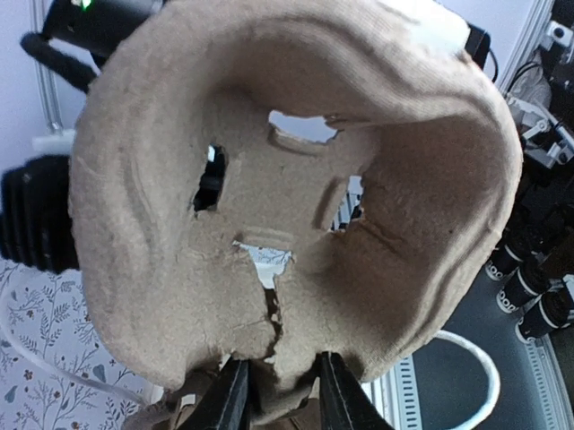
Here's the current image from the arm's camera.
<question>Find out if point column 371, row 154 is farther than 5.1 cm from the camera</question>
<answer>yes</answer>
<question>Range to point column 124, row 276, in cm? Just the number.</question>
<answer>5.9</answer>
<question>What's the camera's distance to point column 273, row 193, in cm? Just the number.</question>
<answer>9.5</answer>
